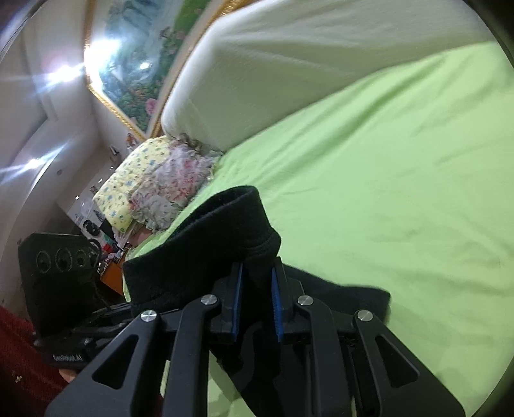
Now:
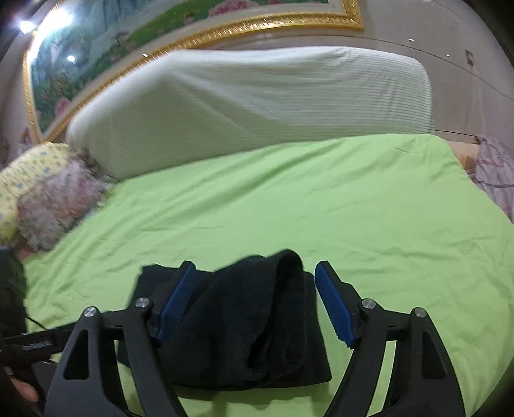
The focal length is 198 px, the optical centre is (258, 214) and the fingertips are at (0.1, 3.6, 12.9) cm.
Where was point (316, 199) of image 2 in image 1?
[427, 141]
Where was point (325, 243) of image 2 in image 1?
[433, 220]
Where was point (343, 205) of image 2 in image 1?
[464, 149]
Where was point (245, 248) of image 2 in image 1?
[335, 218]
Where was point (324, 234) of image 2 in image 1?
[436, 202]
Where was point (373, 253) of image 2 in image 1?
[499, 251]
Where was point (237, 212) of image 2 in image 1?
[332, 169]
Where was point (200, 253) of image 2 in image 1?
[287, 224]
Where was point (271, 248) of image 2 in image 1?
[365, 222]
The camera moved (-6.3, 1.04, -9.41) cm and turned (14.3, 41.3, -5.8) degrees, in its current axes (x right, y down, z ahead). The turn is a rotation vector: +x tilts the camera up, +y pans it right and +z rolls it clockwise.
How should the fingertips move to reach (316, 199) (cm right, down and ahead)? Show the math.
Match in image 1: (427, 141)
Lens distortion: too large to triangulate
Depth by eye ≈ 35.7 cm
Right of the camera ≈ 10.8 cm
Down from the camera ≈ -2.8 cm
Offset = (right, down, depth) - fingertips = (10.8, -2.8, 35.7) - (0.1, 3.6, 12.9) = (10.7, -6.4, 22.8) cm
Would closing now pinch that exact spot? no
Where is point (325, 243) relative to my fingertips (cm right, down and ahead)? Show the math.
Match in image 1: (433, 220)
Lens distortion: too large to triangulate
Depth by eye ≈ 27.7 cm
Right of the camera ≈ 9.8 cm
Down from the camera ≈ 4.2 cm
Offset = (right, down, depth) - fingertips = (9.8, 4.2, 27.7) - (0.1, 3.6, 12.9) = (9.7, 0.6, 14.8) cm
Would closing now pinch that exact spot? no
